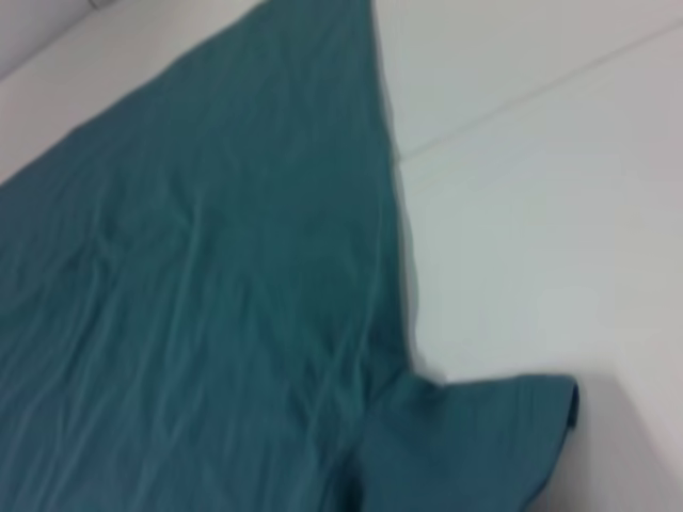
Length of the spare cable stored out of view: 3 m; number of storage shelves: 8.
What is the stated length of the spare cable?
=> The stated length of the spare cable is 3 m.
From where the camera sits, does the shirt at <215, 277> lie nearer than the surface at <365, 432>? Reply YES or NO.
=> NO
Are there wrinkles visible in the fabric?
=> Yes, the fabric has visible wrinkles.
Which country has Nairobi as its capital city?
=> Kenya
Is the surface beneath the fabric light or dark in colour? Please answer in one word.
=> Light
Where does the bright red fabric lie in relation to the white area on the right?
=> The fabric is teal, and lies to the left.
